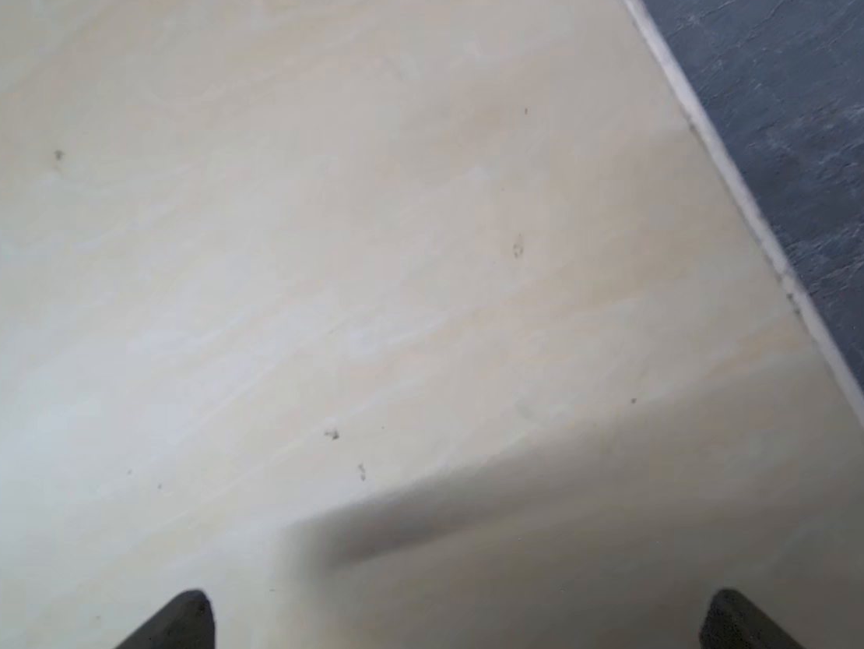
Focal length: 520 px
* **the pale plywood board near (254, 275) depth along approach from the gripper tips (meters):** 0.04
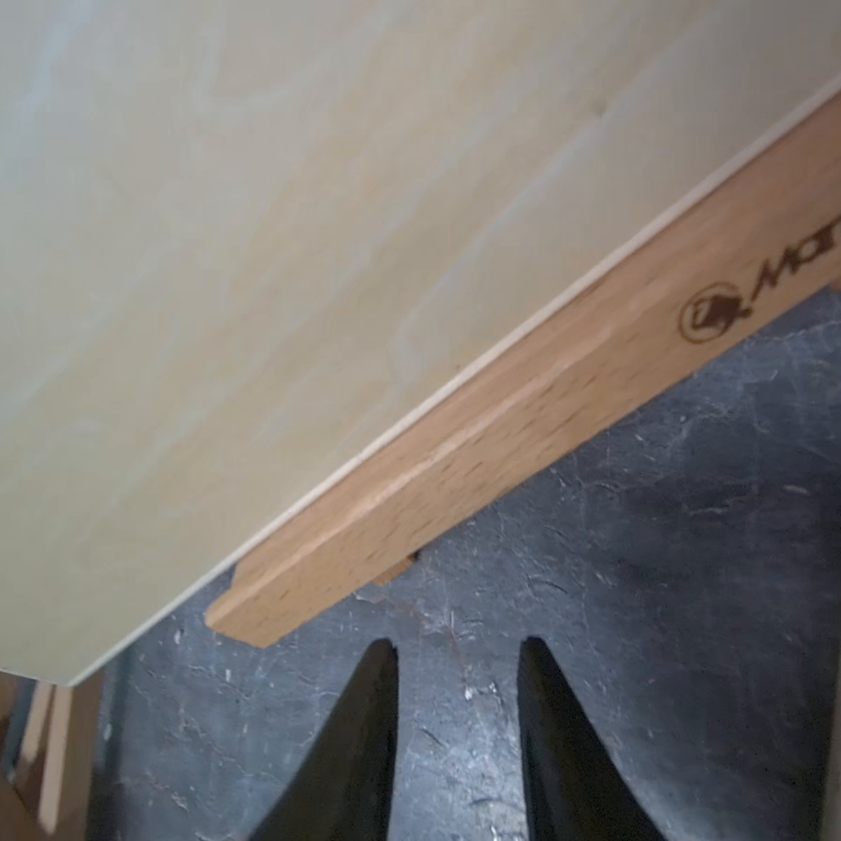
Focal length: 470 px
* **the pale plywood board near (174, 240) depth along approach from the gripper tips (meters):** 0.02
